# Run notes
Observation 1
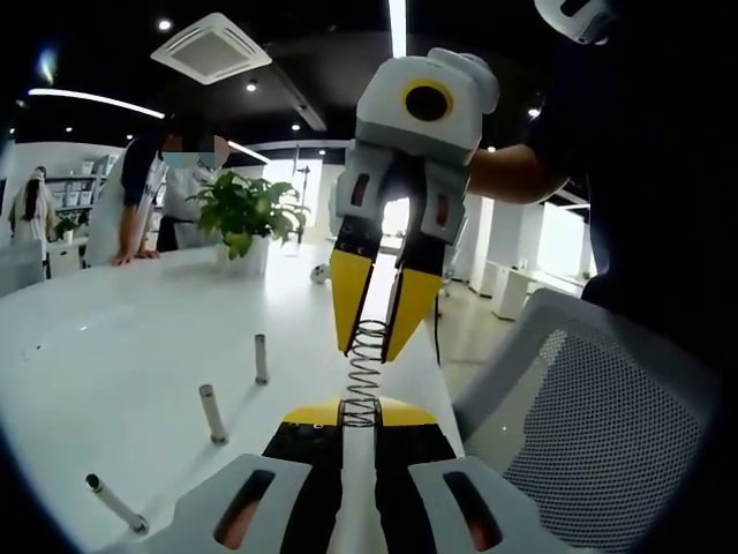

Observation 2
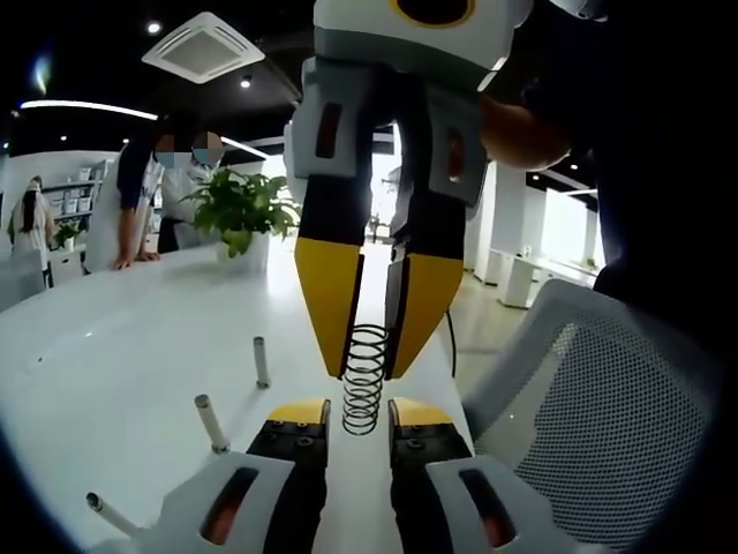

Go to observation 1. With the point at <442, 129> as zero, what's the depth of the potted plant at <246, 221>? 509 mm
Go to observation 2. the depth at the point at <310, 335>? 357 mm
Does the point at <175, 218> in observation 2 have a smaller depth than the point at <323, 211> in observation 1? yes
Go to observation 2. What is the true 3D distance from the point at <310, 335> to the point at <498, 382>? 266 mm
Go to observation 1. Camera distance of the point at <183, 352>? 252 mm
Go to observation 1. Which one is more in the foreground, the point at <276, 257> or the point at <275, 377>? the point at <275, 377>
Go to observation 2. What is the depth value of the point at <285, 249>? 1166 mm
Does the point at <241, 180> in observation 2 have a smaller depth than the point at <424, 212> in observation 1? no
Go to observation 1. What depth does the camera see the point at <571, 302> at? 173 mm
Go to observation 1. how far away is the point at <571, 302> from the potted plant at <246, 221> 728 mm
